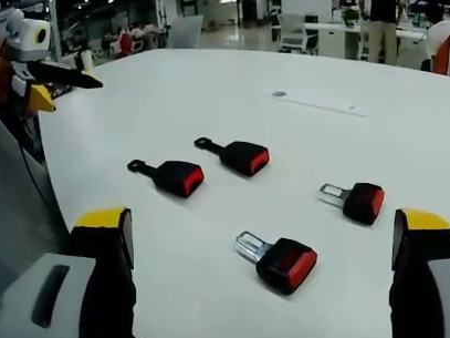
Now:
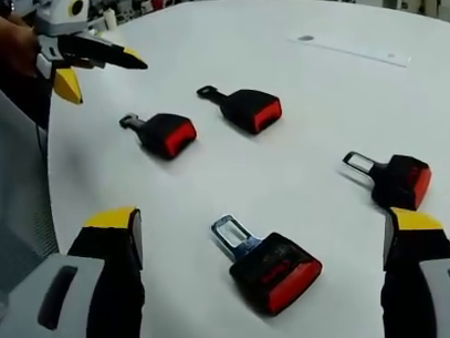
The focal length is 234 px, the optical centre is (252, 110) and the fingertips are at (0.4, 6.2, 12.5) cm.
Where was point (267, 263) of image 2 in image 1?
[281, 256]
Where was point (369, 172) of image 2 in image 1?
[339, 196]
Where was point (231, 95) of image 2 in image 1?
[227, 146]
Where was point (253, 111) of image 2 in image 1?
[249, 158]
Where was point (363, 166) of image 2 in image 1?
[334, 193]
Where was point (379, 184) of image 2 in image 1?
[347, 204]
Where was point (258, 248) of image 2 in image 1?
[272, 249]
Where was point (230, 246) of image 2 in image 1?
[250, 252]
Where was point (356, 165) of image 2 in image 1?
[329, 193]
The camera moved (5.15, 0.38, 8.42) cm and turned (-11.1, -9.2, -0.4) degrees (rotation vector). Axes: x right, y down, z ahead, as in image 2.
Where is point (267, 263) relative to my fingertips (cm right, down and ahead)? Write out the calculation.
In image 1: (281, 256)
Lens distortion: too large to triangulate
Estimated depth ≈ 12.7 cm
Right of the camera ≈ 1.0 cm
Down from the camera ≈ 9.9 cm
Offset = (right, down, depth) - fingertips = (1.0, 9.9, 12.7) - (0.4, 6.2, 12.5) = (0.6, 3.7, 0.2) cm
Between the fingers? no
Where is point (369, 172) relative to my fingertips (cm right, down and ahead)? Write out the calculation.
In image 1: (339, 196)
Lens distortion: too large to triangulate
Estimated depth ≈ 19.4 cm
Right of the camera ≈ 11.0 cm
Down from the camera ≈ 5.8 cm
Offset = (right, down, depth) - fingertips = (11.0, 5.8, 19.4) - (0.4, 6.2, 12.5) = (10.6, -0.4, 6.9) cm
Between the fingers? no
